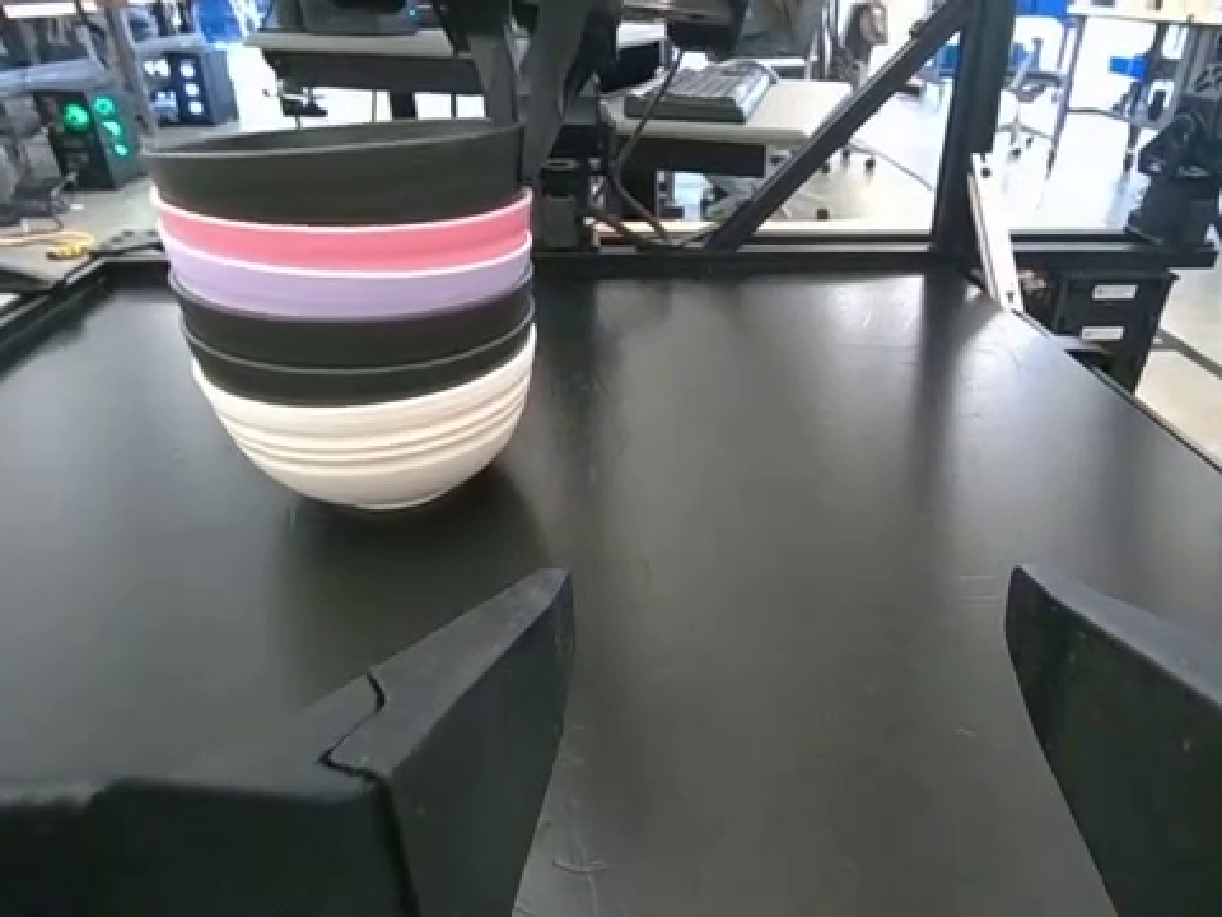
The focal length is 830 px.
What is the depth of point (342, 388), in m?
0.322
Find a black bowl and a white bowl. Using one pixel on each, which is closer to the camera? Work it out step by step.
Black bowl: pixel (378, 174), depth: about 29.5 cm
White bowl: pixel (372, 457), depth: about 33.8 cm
Depths: 29.5 < 33.8
Closer: black bowl
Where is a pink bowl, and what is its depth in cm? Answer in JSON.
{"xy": [451, 243], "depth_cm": 31.9}
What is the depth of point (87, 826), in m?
0.035
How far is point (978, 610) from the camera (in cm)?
34.5
